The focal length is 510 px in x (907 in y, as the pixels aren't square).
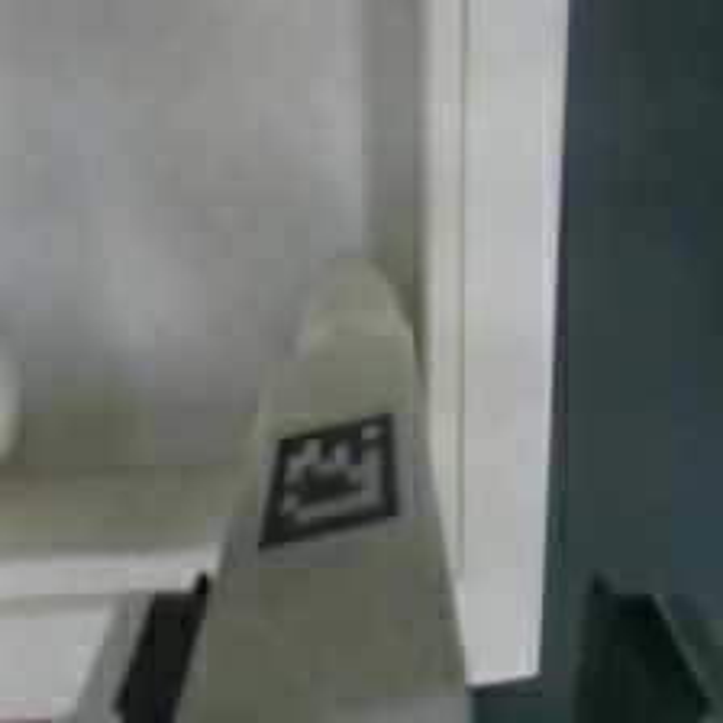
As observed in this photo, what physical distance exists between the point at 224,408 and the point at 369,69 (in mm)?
68

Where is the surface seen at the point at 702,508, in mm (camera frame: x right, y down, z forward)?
(104, 27, 159)

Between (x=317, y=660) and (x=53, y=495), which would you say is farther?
(x=53, y=495)

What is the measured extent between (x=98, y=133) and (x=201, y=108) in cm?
2.8

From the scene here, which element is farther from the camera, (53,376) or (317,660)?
(53,376)

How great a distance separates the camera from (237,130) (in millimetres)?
134

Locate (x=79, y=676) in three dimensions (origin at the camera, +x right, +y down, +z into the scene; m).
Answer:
(-0.078, 0.049, 0.138)

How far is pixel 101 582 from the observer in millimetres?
133

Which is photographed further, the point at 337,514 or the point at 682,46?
the point at 682,46

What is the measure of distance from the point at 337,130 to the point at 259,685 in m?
0.092

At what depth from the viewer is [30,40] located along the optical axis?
0.130 meters

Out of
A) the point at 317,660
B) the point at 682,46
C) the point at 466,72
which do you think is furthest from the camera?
the point at 682,46

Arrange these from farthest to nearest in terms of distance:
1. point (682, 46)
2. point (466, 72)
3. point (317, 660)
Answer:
point (682, 46) → point (466, 72) → point (317, 660)

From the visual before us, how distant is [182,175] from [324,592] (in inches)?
3.67

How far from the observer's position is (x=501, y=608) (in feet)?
0.436

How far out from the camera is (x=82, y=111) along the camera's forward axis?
0.133m

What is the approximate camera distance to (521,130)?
0.108 m

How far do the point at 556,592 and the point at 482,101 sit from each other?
10.1 cm

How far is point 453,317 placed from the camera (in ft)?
0.383

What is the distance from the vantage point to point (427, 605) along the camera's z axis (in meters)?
0.064

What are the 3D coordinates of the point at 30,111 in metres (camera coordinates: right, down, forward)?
(-0.088, -0.036, 0.133)

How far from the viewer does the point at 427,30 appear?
10.6 cm

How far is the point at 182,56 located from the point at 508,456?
0.100 metres
